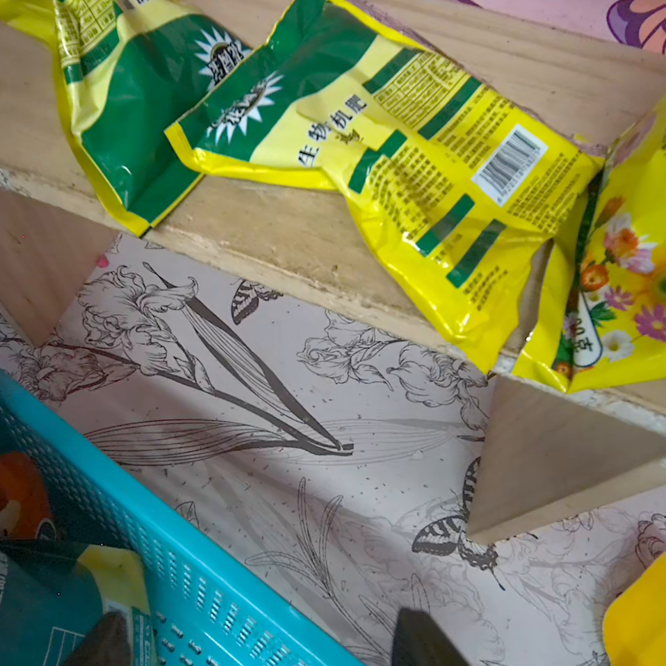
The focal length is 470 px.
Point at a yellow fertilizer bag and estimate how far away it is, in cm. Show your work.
Position in the image: (345, 110)
Endpoints: (245, 60), (530, 258)
Size in pixels = √((530 − 245)² + (258 − 60)²) = 347 px
True size ≈ 13.9 cm
Depth = focal length × true size ÷ size in pixels = 470 × 13.9 ÷ 347 = 18.8 cm
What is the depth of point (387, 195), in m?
0.161
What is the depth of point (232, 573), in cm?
23.6
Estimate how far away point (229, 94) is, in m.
0.197
